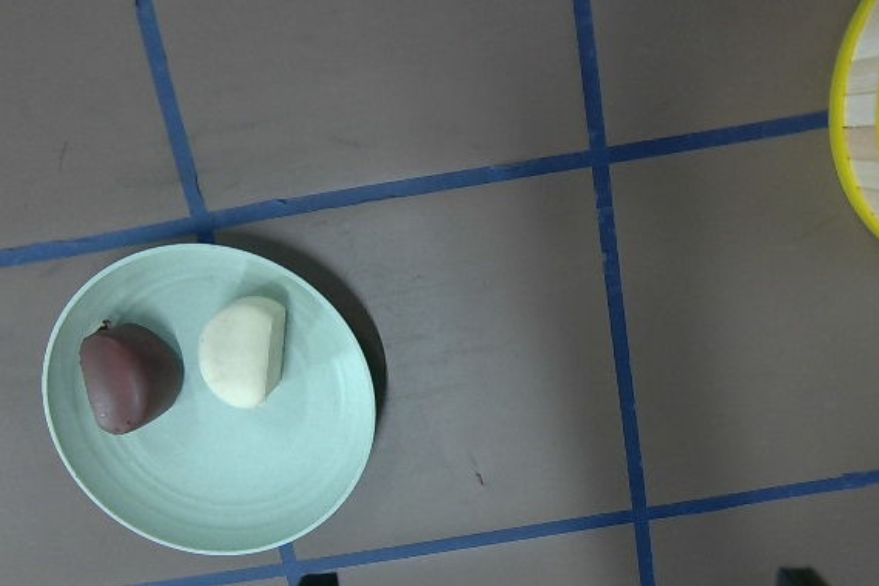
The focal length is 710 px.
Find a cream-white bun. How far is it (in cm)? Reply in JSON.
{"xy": [244, 353], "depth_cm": 40.5}
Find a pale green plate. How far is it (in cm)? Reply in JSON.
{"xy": [232, 483], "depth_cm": 46.4}
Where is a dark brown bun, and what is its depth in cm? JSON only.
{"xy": [122, 381], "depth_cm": 40.9}
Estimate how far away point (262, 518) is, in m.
0.463
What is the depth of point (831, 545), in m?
0.489
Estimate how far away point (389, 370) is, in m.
0.452
